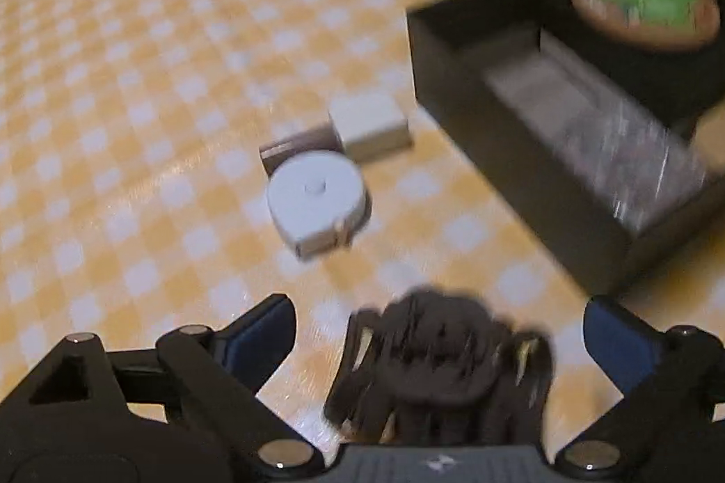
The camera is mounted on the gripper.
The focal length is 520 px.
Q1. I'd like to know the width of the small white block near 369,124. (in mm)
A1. Around 39 mm, I'd say.

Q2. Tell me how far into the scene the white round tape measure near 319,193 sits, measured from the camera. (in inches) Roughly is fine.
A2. I'd say 11 in.

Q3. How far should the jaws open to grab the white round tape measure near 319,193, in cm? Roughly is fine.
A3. 5 cm, roughly.

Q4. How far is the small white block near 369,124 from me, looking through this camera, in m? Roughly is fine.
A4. I'd say 0.29 m.

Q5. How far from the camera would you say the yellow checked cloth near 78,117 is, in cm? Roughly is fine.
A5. That's 31 cm.

